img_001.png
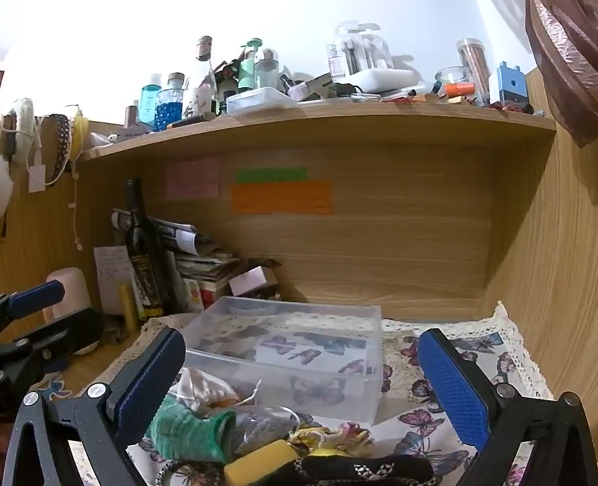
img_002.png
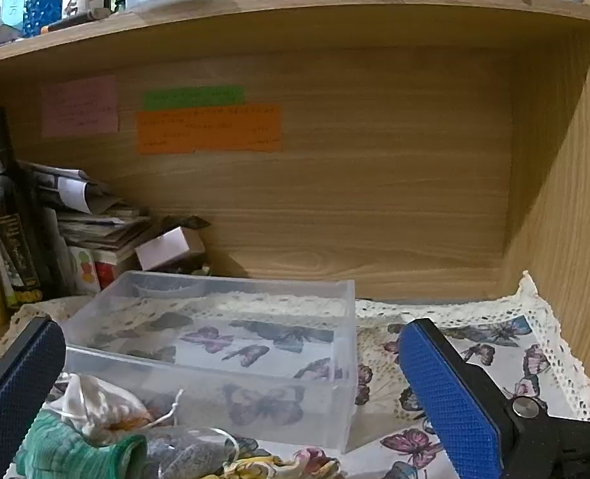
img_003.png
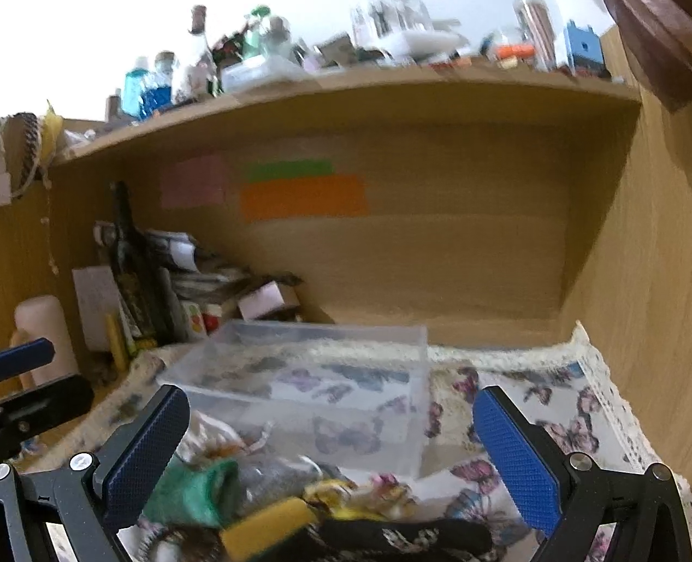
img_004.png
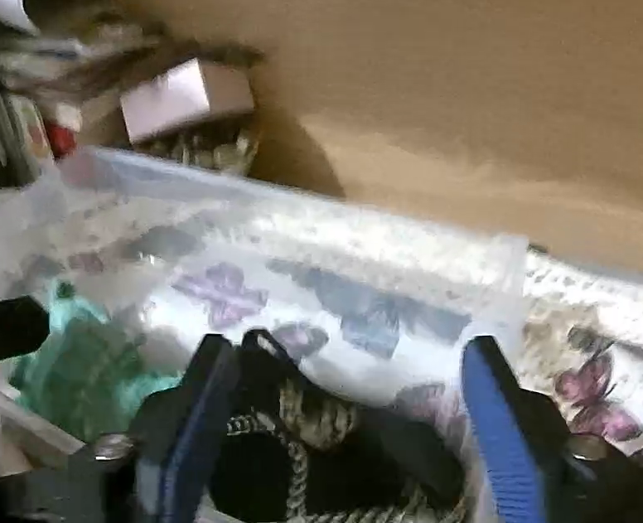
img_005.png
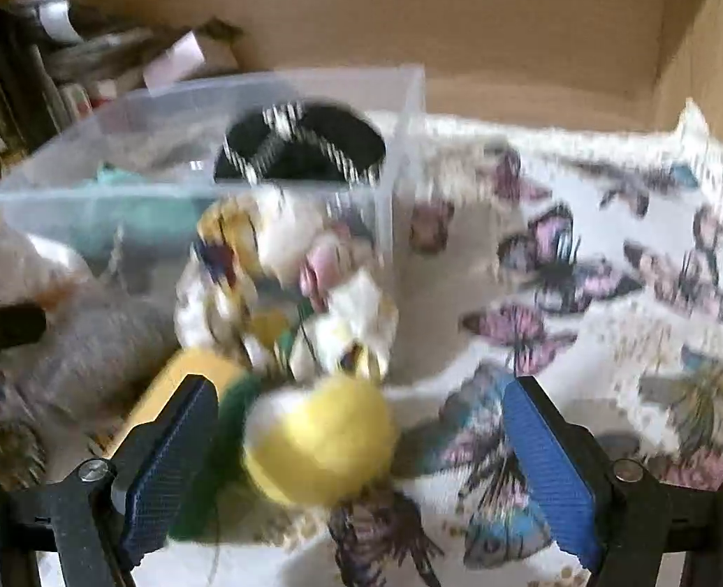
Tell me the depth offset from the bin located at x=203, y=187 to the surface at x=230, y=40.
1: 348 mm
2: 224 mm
2
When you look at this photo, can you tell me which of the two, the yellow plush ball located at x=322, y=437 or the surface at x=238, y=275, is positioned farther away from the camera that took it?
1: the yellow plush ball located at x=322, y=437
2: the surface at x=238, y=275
2
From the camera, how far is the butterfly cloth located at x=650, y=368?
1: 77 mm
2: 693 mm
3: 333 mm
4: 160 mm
4
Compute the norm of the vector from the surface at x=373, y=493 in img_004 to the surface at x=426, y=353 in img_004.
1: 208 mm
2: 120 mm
2
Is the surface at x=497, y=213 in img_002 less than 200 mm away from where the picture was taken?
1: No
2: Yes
1
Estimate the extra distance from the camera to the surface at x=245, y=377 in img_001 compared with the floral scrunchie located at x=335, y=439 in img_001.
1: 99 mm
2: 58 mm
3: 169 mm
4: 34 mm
1
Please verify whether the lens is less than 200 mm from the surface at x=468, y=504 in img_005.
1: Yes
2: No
1
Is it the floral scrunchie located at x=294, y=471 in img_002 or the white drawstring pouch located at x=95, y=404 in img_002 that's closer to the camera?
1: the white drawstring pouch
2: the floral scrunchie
2
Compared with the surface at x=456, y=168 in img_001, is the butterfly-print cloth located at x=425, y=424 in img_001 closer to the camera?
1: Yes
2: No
1
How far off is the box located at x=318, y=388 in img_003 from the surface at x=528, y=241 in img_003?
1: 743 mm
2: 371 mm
2
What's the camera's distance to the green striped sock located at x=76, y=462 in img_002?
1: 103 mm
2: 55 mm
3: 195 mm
3
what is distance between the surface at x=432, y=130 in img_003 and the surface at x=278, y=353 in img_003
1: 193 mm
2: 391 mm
2
